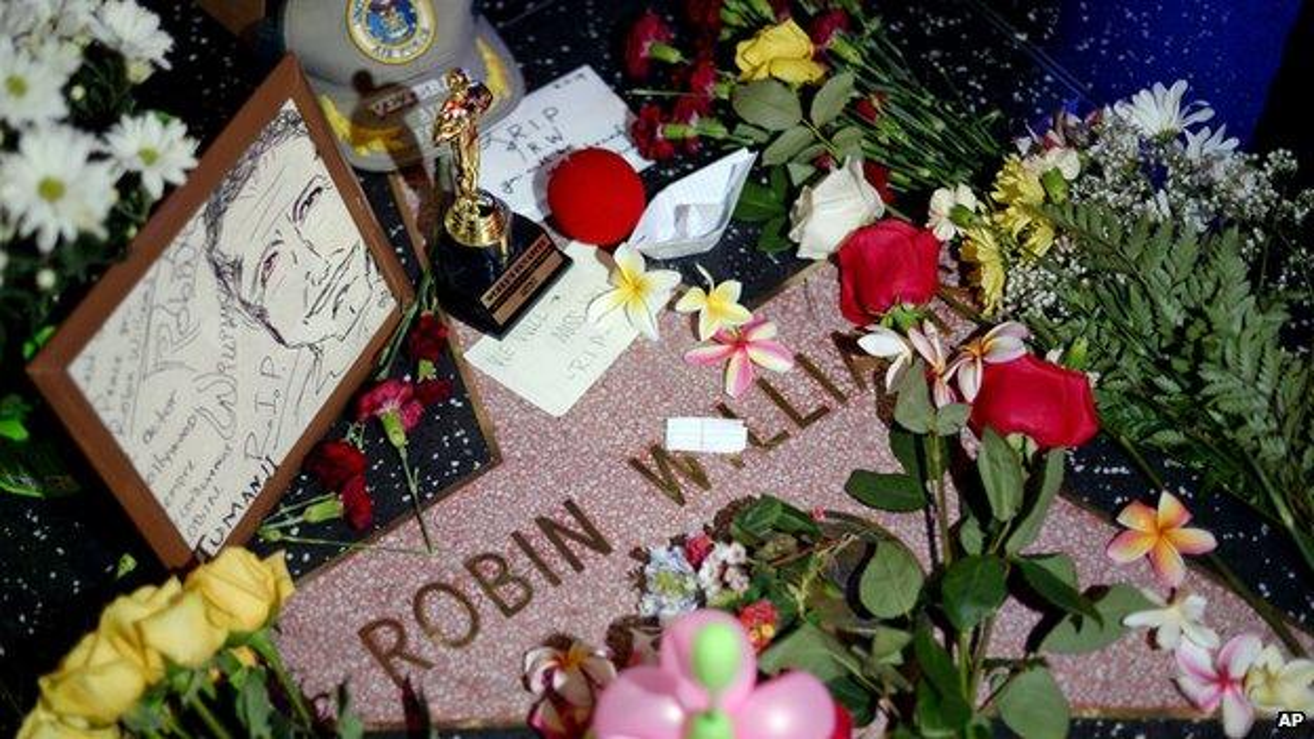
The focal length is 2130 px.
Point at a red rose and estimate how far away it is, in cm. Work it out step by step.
Location: (1037, 403)
Edges: (980, 392), (1098, 415)
Apparent size = √((1098 - 980)² + (415 - 392)²) = 120 px
Real size ≈ 6.4 cm
Distance = focal length × real size / apparent size = 2130 × 6.4 / 120 = 113.6 cm
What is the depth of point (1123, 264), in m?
1.150
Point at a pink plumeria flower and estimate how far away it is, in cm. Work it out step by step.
Location: (1159, 537)
Edges: (1119, 521), (1211, 550)
Apparent size = √((1211 - 1119)² + (550 - 521)²) = 96 px
Real size ≈ 5.2 cm
Distance = focal length × real size / apparent size = 2130 × 5.2 / 96 = 115.4 cm
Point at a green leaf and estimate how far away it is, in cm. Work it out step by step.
Location: (1096, 628)
Edges: (1047, 651), (1142, 594)
Apparent size = √((1142 - 1047)² + (651 - 594)²) = 111 px
Real size ≈ 5.7 cm
Distance = focal length × real size / apparent size = 2130 × 5.7 / 111 = 109.4 cm
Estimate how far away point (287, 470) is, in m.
1.154
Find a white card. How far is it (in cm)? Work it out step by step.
Location: (559, 340)
Edges: (514, 392), (607, 268)
Apparent size = √((607 - 514)² + (392 - 268)²) = 155 px
Real size ≈ 8.9 cm
Distance = focal length × real size / apparent size = 2130 × 8.9 / 155 = 122.3 cm
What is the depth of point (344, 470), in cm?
114.5
